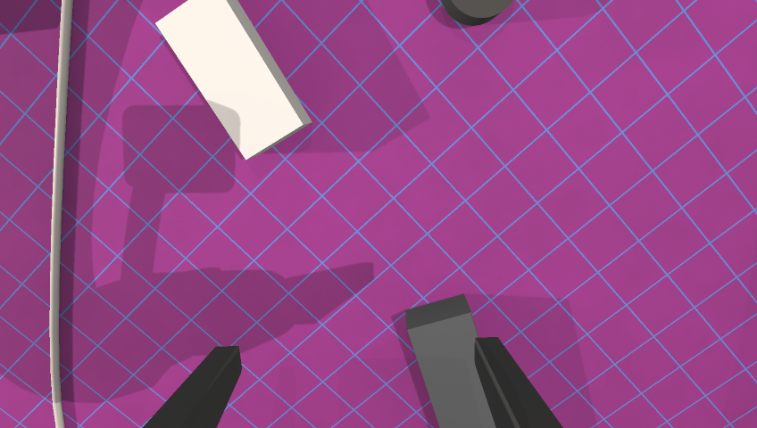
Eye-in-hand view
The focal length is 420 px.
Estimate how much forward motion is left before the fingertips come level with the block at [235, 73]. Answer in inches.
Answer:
3.5in
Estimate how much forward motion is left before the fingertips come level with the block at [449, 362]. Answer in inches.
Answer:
3.6in
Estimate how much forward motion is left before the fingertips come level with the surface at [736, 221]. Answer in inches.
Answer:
4.5in
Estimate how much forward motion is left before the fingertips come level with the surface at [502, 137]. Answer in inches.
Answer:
4.5in
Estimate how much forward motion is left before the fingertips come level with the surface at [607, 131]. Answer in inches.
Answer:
4.5in
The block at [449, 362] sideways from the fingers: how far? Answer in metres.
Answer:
Right: 0.049m
